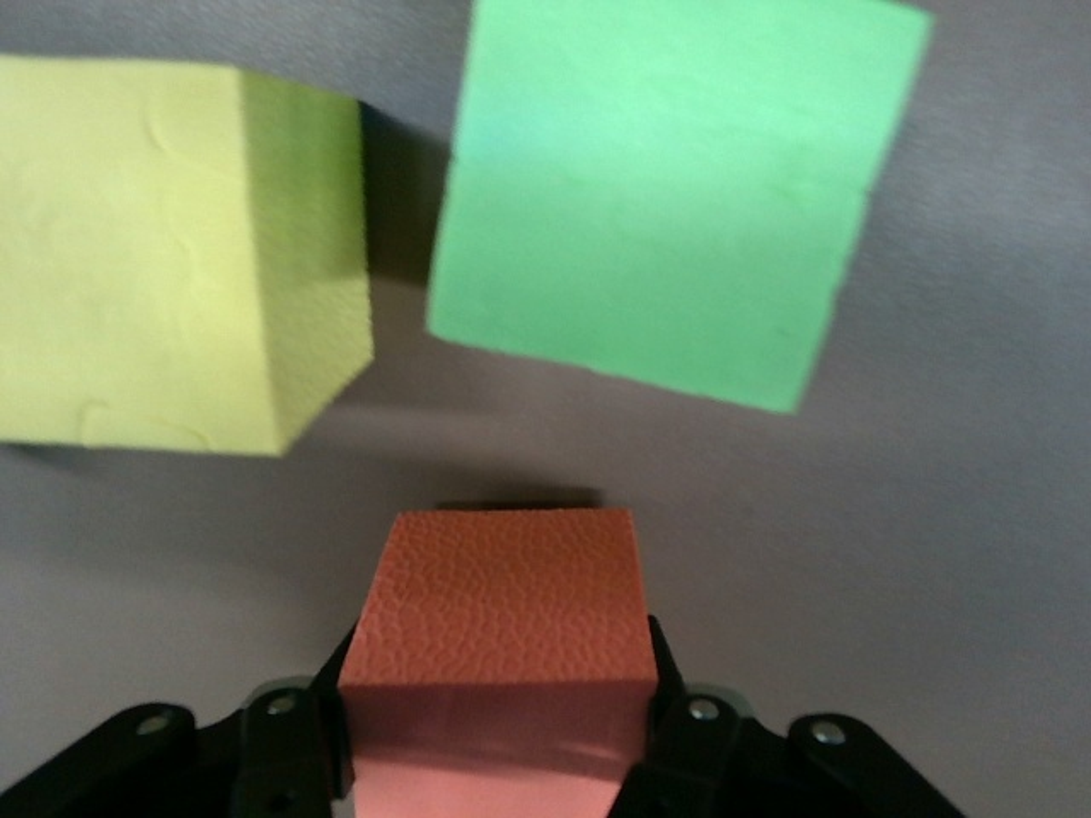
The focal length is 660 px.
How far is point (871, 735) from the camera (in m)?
0.107
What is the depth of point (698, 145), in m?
0.093
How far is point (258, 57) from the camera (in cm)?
14.4
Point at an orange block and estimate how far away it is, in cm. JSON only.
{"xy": [498, 677], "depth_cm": 11.7}
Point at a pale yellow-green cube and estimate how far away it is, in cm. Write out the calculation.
Location: (183, 276)
Edge pixels: (185, 63), (185, 449)
Apparent span = 449 - 63 = 386 px
Real span ~ 6.0 cm
Distance from the camera = focal length * real span / apparent span = 660 * 6.0 / 386 = 10.3 cm
